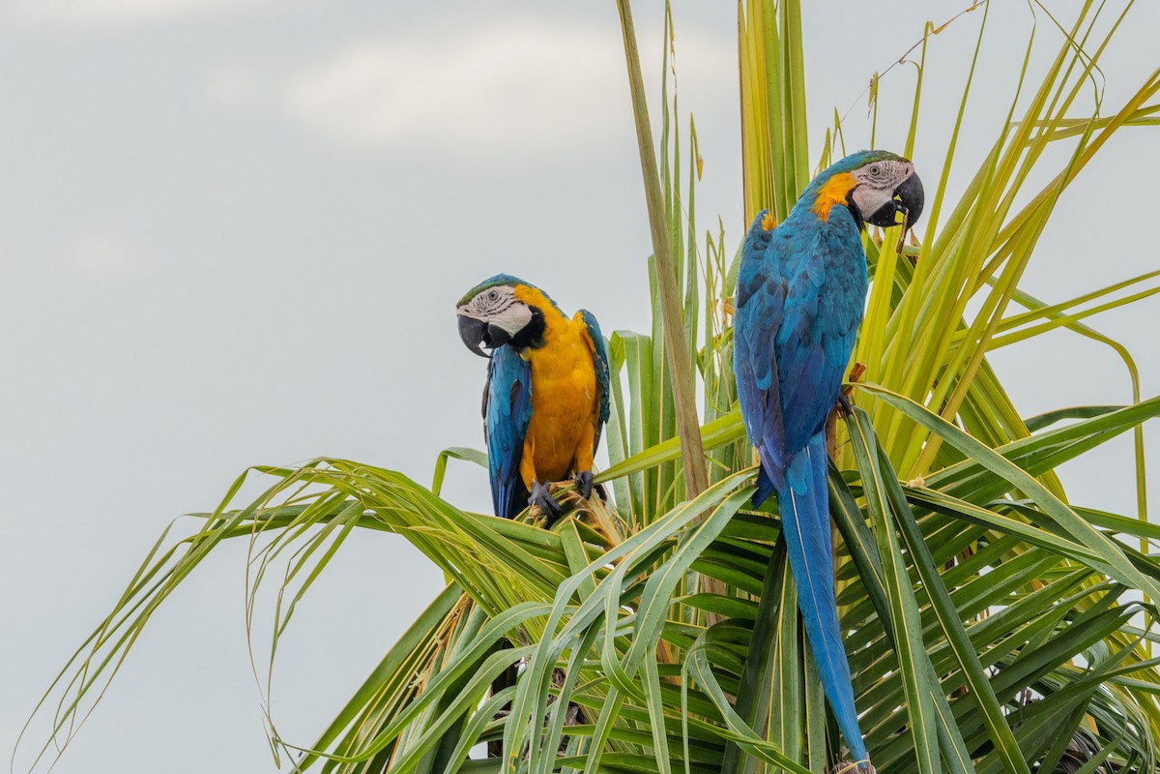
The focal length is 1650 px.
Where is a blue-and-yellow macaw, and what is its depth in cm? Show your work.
Location: (812, 370)
Edge pixels: (826, 169), (854, 755)
Span in the image = sqrt((854 - 826)^2 + (755 - 169)^2) = 587 px
True span: about 78.0 cm
Depth = focal length * true span / span in the image = 1650 * 78.0 / 587 = 219.3 cm
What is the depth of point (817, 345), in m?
2.172
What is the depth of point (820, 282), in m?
2.246
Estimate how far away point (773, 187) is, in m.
2.491
